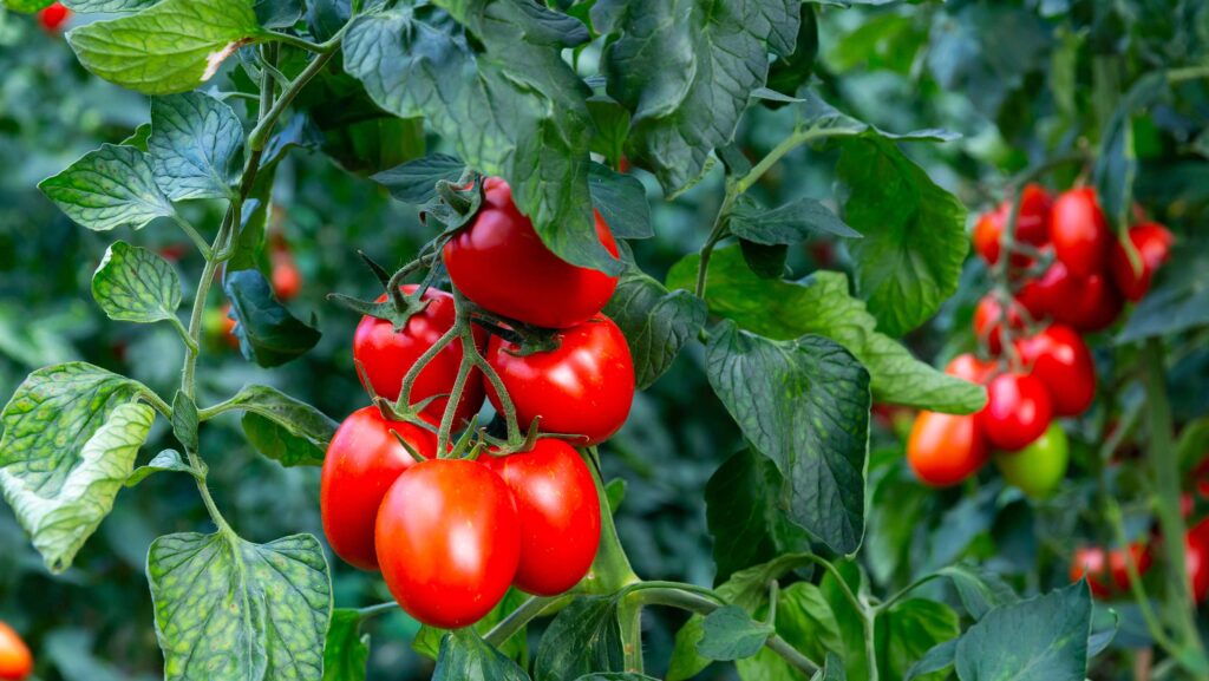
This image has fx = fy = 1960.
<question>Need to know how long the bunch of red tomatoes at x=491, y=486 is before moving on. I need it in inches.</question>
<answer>5.7 in</answer>
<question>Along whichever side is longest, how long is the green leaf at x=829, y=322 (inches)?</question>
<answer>5.5 in</answer>
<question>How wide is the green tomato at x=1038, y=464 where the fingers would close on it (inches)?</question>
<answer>1.9 in</answer>
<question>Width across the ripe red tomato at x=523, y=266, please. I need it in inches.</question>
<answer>1.9 in</answer>
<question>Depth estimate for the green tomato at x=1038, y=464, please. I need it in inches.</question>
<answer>52.4 in</answer>
